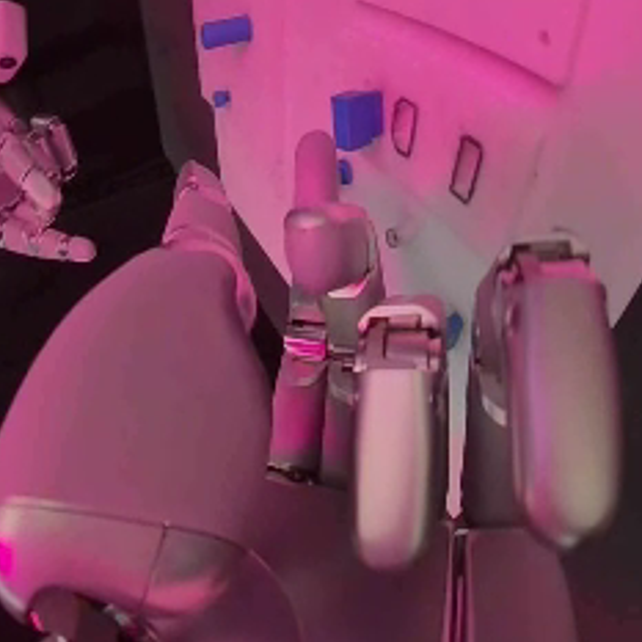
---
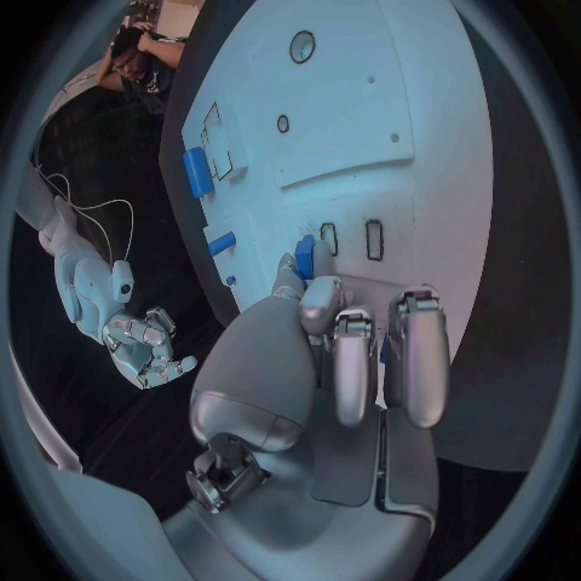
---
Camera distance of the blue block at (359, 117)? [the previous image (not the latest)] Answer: Approximately 0.166 metres
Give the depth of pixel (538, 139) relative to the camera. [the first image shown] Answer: Approximately 0.123 metres
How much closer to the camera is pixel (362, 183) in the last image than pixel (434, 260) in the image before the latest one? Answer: 0.094 metres
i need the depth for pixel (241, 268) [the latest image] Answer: Approximately 0.234 metres
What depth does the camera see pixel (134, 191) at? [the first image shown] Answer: Approximately 0.901 metres
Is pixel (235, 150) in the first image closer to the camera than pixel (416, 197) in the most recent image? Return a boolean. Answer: False
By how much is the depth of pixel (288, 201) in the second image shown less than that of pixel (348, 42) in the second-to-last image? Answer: 0.035 metres
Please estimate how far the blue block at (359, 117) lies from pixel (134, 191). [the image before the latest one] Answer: Approximately 0.922 metres
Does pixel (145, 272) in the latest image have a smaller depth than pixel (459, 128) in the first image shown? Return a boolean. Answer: False
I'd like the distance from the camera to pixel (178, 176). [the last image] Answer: Approximately 0.301 metres
